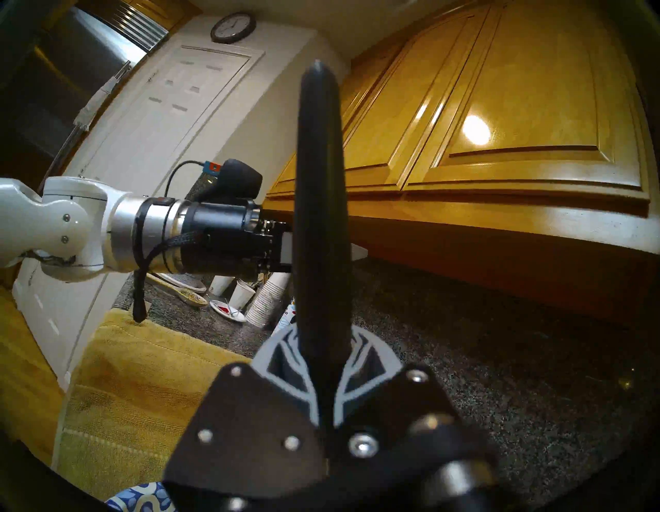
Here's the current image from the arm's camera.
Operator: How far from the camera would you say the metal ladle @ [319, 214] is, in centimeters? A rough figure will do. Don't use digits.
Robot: eight centimetres
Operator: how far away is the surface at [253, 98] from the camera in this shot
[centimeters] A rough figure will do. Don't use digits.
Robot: one hundred eighteen centimetres
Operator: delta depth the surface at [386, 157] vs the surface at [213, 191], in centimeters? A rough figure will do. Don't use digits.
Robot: thirty-nine centimetres
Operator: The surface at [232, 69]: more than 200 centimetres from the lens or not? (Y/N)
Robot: N
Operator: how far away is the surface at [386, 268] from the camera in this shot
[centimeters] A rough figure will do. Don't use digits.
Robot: eighty-five centimetres
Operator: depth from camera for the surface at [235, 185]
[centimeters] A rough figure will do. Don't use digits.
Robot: twenty-three centimetres
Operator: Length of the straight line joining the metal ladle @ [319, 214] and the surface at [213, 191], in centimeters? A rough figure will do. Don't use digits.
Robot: nineteen centimetres
